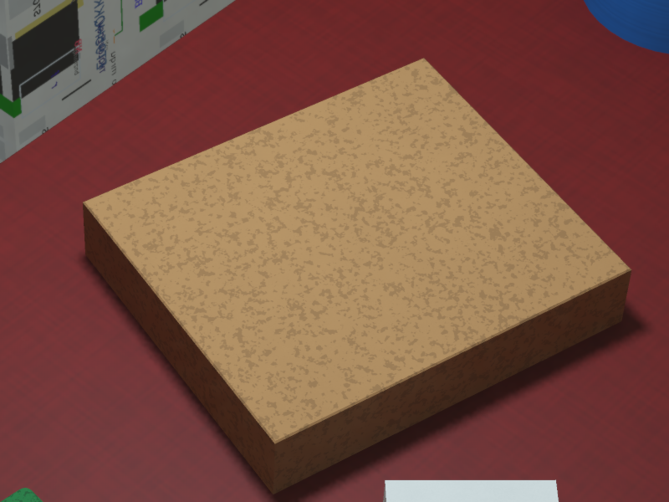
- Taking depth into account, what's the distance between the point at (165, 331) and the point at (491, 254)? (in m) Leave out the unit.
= 0.157
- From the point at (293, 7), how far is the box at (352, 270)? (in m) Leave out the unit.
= 0.231
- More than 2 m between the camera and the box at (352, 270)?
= No
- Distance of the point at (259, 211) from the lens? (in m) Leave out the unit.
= 1.123
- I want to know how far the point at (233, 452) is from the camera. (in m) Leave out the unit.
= 1.072
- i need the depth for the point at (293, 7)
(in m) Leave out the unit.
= 1.281
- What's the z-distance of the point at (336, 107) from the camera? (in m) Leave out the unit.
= 1.174
